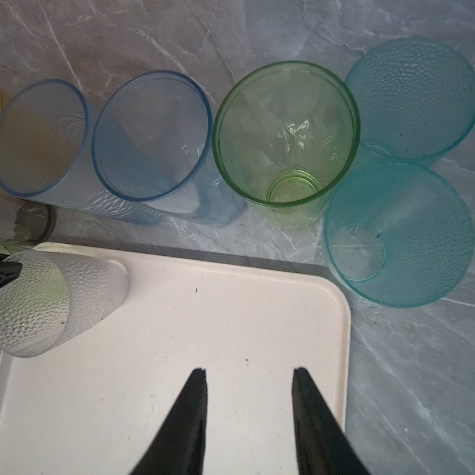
State the lateral offset of the tray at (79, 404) with respect to the gripper tips. Answer in inches. Number only. Count right as positive. -> -7.4
vertical offset of the tray from the tool axis in the gripper's frame, in inches? Number only. Positive means down. -> +8.0
If the end effector travels 8.2 in straight along where it's pointed, does it stop short of the tray? -> no
